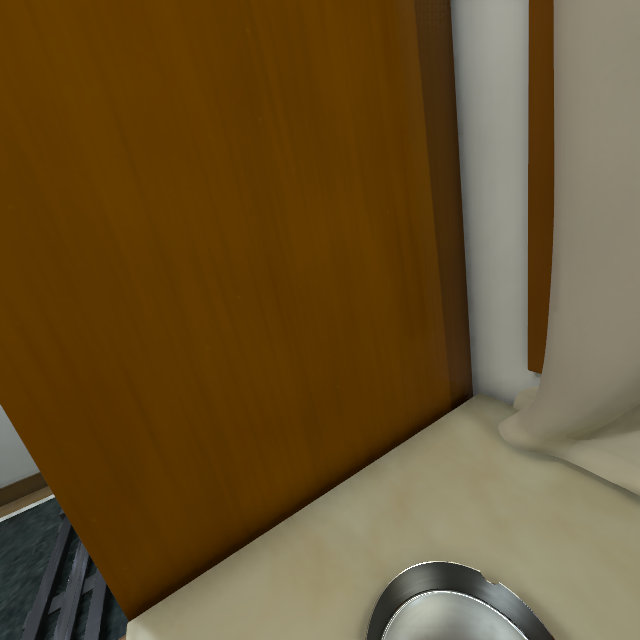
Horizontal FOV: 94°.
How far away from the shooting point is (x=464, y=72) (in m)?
0.350

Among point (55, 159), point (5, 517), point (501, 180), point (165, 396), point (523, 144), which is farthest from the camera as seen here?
point (5, 517)

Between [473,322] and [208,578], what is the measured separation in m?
0.448

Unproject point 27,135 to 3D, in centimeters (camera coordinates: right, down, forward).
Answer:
(-19.0, -12.0, 19.2)

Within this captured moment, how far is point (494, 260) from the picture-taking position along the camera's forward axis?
0.389m

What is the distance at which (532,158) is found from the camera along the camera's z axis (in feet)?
1.006

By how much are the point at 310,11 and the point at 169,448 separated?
0.412 metres

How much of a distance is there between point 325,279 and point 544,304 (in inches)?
10.02

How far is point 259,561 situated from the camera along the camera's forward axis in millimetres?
291

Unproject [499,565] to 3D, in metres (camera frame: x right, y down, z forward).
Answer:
(0.151, 0.206, 0.248)

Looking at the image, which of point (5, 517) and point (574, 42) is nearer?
point (574, 42)

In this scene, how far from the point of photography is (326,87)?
28.3 cm

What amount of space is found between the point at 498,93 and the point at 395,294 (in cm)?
24.6

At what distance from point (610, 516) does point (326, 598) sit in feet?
0.864

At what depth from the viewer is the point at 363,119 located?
0.307m

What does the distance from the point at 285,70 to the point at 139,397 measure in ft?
1.022

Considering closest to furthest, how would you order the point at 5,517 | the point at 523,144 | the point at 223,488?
the point at 223,488, the point at 523,144, the point at 5,517

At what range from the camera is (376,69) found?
305 mm

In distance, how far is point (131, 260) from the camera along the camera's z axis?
23.0 cm

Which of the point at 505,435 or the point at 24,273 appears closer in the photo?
the point at 24,273

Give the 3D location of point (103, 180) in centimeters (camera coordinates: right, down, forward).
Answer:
(-15.7, -10.1, 21.4)

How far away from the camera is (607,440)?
0.948ft

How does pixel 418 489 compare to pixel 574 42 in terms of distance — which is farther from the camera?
pixel 418 489
